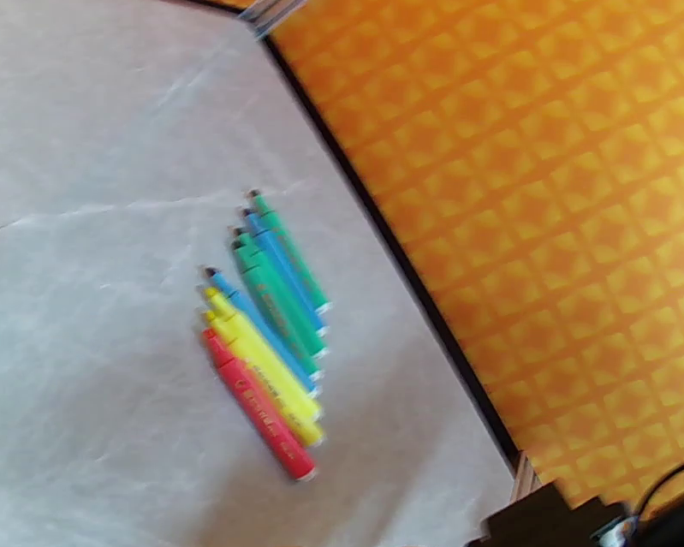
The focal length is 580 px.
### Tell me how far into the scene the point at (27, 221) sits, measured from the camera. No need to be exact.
About 29 centimeters from the camera.

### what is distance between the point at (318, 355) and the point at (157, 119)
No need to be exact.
Roughly 23 centimeters in a straight line.

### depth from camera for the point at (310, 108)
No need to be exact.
Close to 76 centimeters.

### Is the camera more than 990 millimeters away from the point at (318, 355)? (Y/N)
N.

